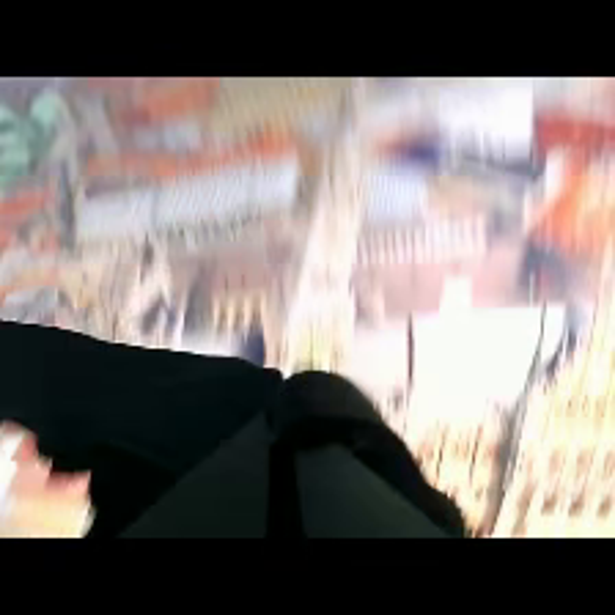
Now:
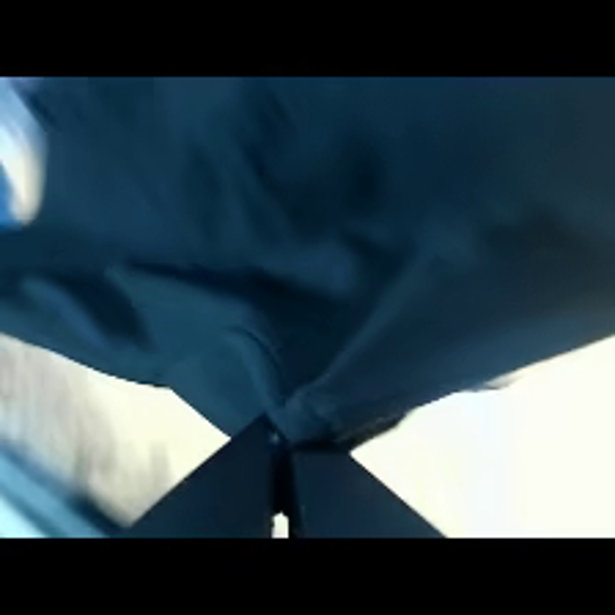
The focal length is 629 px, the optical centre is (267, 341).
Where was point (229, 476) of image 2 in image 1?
on the gripper
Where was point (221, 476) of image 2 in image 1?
on the gripper
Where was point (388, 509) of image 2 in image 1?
on the gripper
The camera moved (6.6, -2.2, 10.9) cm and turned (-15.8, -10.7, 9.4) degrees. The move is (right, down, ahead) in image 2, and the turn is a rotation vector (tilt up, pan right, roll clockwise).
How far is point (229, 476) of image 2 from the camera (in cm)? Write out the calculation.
In image 1: it moves with the camera, so can't triangulate
Estimated depth ~ 12.2 cm
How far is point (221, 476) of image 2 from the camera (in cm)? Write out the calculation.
In image 1: it moves with the camera, so can't triangulate
Estimated depth ~ 12.2 cm
